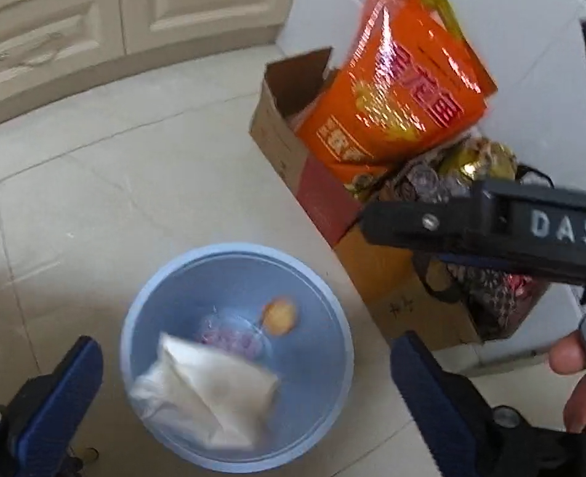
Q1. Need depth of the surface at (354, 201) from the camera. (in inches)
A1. The depth is 22.4in.

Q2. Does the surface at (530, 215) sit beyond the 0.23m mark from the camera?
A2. Nope

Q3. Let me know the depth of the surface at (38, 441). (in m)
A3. About 0.061m.

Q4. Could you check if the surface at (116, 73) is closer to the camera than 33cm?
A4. Nope

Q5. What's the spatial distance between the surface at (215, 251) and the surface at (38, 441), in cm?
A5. 34.6cm or so.

